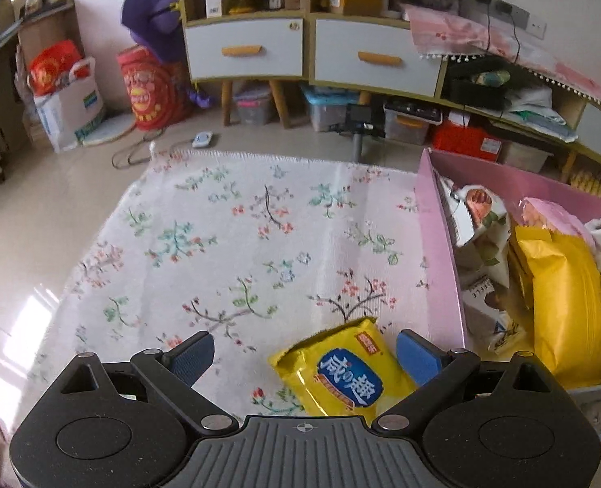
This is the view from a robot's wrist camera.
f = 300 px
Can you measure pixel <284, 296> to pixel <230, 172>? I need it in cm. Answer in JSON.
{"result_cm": 14.3}

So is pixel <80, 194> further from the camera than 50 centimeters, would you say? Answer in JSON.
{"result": true}

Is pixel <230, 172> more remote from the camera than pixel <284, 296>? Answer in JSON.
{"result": true}

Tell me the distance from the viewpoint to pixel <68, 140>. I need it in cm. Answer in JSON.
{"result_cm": 103.6}

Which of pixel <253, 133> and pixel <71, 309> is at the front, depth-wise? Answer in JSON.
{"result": "pixel <71, 309>"}

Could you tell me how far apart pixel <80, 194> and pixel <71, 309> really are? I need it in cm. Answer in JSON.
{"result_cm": 91.3}

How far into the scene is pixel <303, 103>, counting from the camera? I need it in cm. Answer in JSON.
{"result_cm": 98.2}

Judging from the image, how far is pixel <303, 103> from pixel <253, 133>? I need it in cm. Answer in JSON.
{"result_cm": 20.8}

